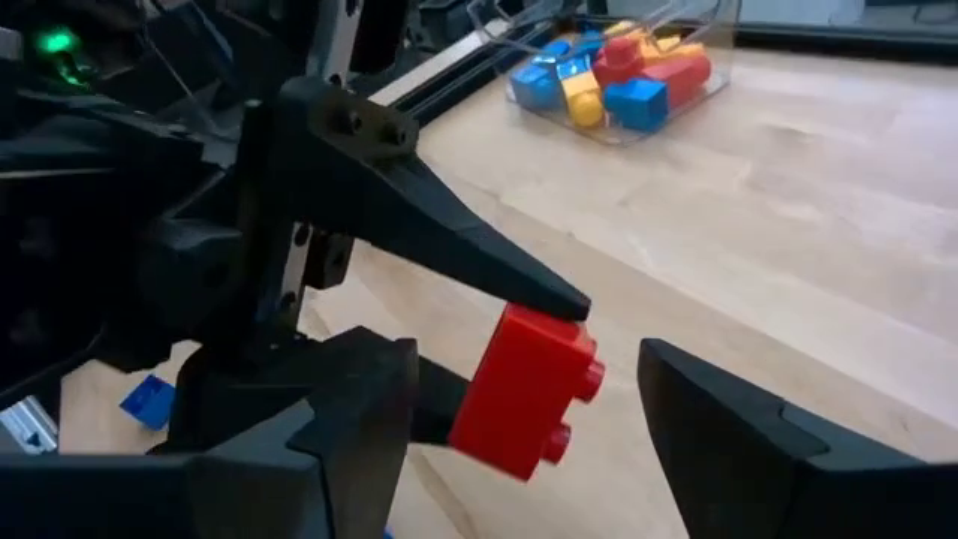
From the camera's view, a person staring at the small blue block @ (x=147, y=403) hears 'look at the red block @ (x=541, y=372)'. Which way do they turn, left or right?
right
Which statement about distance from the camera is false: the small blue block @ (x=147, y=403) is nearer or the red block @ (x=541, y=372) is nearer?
the small blue block is nearer
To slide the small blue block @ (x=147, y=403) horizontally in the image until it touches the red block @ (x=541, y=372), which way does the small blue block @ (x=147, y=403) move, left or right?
right
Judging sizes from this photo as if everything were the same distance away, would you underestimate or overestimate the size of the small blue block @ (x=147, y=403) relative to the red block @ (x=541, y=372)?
underestimate
